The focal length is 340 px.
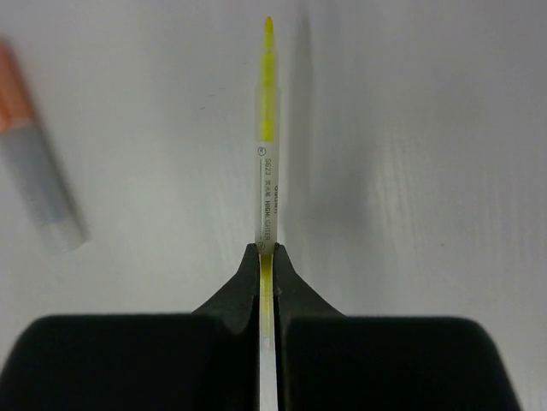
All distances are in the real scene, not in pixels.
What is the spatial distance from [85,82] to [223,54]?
77 mm

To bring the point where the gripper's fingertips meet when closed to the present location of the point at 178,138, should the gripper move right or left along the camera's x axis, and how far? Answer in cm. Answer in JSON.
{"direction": "left", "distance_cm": 4.6}

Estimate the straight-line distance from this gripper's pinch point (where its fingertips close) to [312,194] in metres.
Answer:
0.038

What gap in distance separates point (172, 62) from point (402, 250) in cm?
14.6

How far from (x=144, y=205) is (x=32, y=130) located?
73mm

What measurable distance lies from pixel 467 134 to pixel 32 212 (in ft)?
0.784

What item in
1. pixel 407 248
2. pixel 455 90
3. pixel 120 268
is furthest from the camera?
pixel 120 268

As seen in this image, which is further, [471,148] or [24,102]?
[24,102]

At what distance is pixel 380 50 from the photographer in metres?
0.143

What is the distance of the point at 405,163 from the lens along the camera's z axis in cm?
15.4

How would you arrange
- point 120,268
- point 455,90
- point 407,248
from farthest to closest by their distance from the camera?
point 120,268 > point 407,248 > point 455,90

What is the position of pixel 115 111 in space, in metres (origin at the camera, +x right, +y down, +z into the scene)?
(-0.082, -0.050, 0.174)

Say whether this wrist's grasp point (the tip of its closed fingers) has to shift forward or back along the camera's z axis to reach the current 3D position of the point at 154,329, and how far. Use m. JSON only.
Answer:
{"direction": "back", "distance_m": 0.115}

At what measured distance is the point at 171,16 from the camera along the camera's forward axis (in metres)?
0.156

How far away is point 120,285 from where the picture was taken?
20.5 centimetres

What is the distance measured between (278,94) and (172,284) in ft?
0.405

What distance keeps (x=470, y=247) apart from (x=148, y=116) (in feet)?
0.565

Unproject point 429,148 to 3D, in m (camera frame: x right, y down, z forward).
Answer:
(0.071, -0.026, 0.150)

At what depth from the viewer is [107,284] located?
20.7 centimetres

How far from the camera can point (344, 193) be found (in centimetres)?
16.3

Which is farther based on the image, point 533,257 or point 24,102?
point 24,102

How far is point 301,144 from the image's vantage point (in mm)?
160

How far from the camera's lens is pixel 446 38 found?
13.7cm

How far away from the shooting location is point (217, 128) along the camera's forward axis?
0.545ft

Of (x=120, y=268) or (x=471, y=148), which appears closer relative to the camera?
(x=471, y=148)

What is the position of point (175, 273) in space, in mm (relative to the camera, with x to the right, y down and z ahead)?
(-56, 39, 195)

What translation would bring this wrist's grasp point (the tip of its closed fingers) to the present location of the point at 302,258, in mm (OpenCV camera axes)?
(18, 7, 27)
